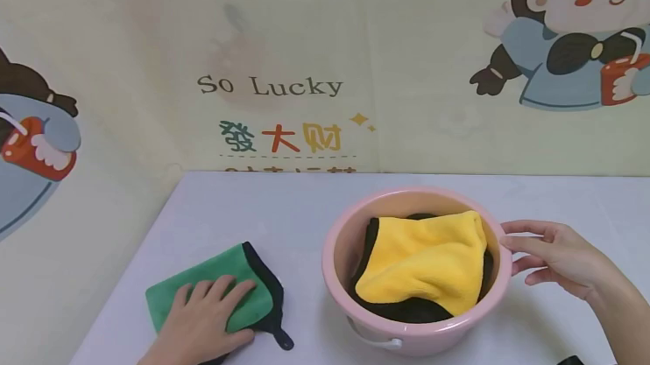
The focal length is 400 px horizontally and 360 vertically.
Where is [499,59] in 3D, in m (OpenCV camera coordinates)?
(0.232, -0.185, 0.511)

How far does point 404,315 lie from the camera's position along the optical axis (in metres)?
0.46

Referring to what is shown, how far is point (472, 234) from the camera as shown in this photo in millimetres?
411

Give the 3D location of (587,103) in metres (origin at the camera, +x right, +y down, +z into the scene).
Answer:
(0.373, -0.127, 0.524)

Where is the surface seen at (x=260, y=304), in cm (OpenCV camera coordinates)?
(-7.9, 17.2, 53.6)

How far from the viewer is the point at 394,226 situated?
18.68 inches

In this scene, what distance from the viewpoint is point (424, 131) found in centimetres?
62.2

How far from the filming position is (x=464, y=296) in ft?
1.30

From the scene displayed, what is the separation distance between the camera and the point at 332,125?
648mm

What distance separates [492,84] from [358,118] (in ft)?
0.68

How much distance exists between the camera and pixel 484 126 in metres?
0.59

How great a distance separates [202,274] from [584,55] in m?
0.60

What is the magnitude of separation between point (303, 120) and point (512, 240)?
1.262 ft

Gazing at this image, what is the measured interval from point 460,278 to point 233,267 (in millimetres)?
323

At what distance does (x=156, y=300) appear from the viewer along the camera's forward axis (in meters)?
0.58

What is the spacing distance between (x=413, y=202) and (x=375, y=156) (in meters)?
0.23

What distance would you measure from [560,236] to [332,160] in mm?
415

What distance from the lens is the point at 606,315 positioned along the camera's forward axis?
32.9 cm
